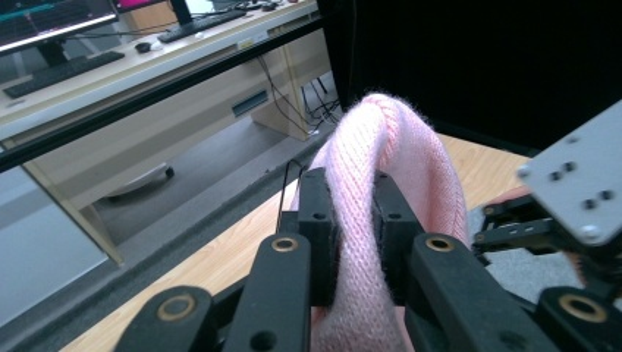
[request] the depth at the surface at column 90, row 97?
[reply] Approximately 43.9 inches.
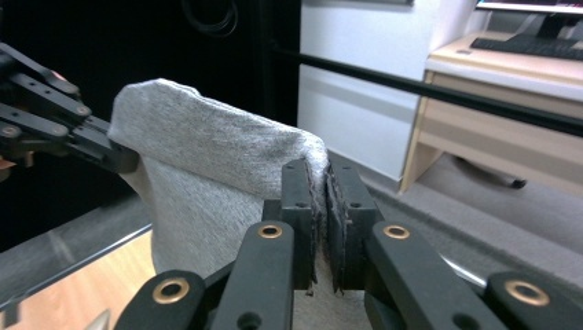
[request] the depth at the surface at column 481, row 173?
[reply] Approximately 68.1 inches.
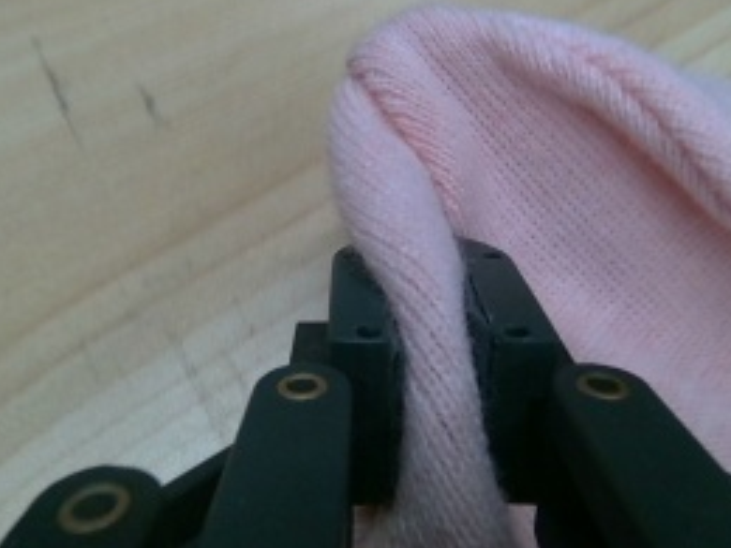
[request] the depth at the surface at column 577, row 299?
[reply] Approximately 5.1 inches.
